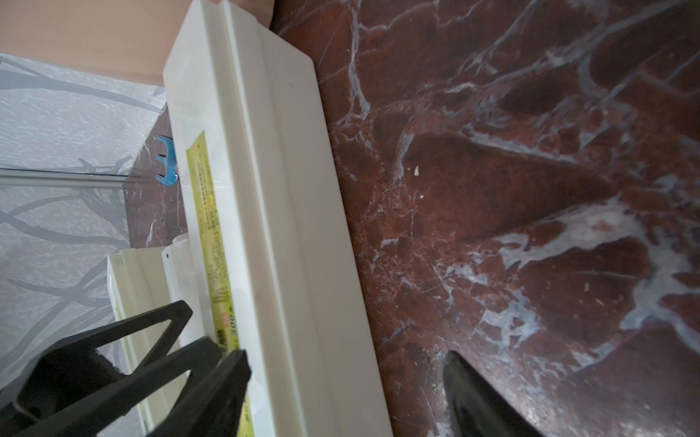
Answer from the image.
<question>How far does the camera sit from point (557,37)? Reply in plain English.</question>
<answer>Point (557,37) sits 113 millimeters from the camera.</answer>
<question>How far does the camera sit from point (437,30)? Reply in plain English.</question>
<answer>Point (437,30) sits 146 millimeters from the camera.</answer>
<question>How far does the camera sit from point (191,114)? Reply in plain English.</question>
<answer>Point (191,114) sits 159 millimeters from the camera.</answer>
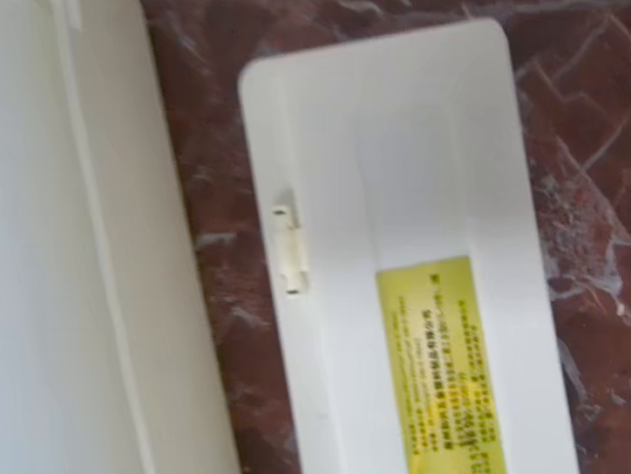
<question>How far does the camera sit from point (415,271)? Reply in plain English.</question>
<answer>Point (415,271) sits 199 millimeters from the camera.</answer>
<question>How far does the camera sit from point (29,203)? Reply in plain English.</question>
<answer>Point (29,203) sits 172 millimeters from the camera.</answer>
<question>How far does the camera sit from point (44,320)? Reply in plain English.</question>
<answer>Point (44,320) sits 168 millimeters from the camera.</answer>
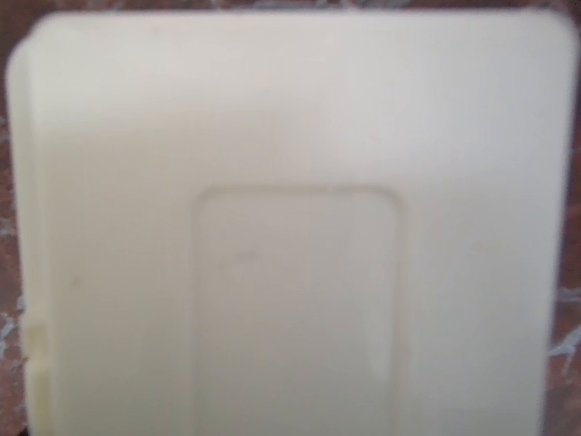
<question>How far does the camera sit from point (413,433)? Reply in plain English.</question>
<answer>Point (413,433) sits 83 millimeters from the camera.</answer>
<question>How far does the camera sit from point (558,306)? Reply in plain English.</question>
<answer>Point (558,306) sits 114 millimeters from the camera.</answer>
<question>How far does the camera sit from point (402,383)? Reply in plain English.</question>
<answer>Point (402,383) sits 72 millimeters from the camera.</answer>
